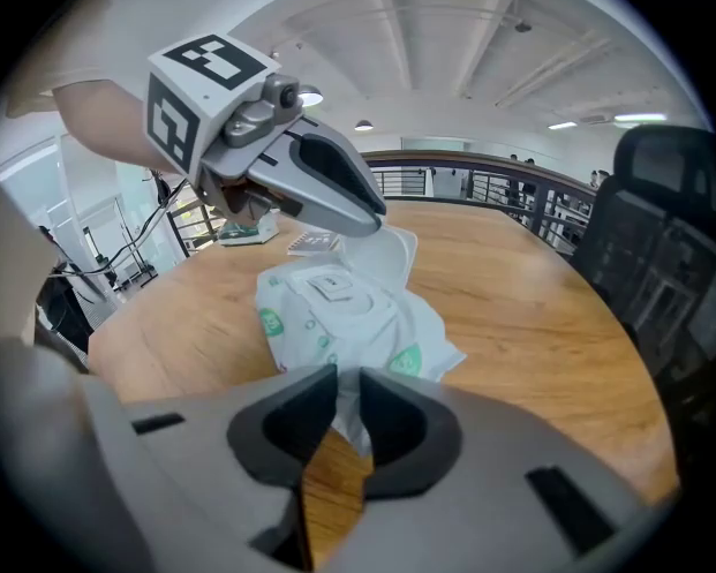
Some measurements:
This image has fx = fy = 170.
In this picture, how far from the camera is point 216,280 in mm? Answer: about 266 mm
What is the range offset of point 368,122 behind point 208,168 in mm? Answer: about 3639 mm
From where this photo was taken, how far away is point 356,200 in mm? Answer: about 120 mm
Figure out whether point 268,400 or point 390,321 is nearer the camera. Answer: point 268,400
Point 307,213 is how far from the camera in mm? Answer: about 112 mm
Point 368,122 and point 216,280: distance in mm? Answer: about 5705 mm
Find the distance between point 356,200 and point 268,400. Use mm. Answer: about 132 mm
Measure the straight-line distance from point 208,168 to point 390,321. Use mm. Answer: about 160 mm
